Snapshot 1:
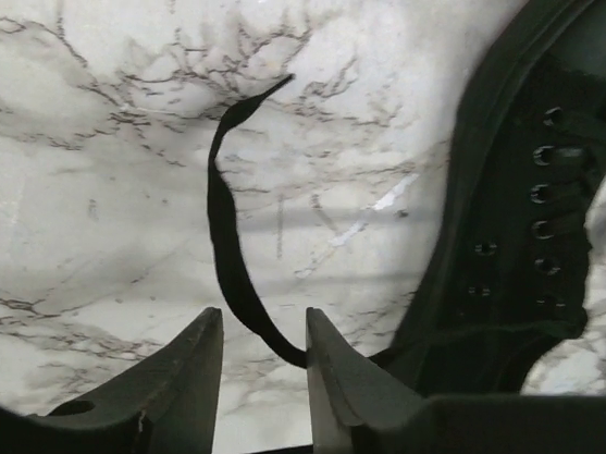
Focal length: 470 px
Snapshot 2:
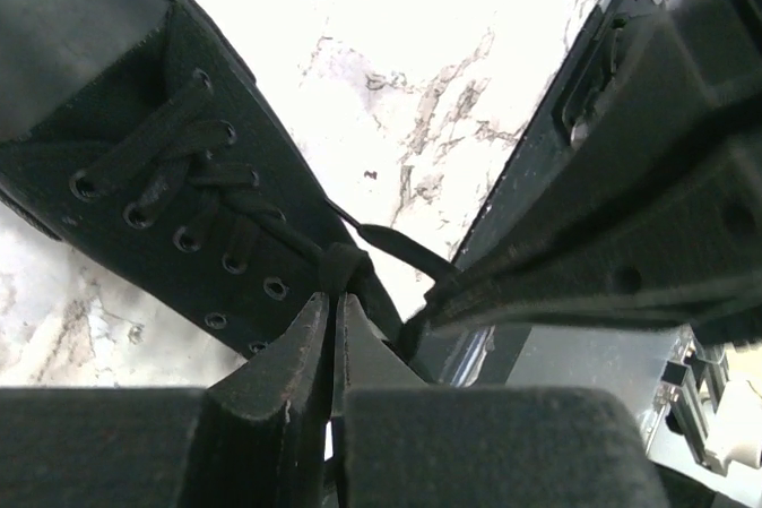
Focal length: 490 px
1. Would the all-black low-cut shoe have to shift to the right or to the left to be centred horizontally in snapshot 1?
Left.
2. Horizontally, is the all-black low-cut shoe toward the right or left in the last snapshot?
Left.
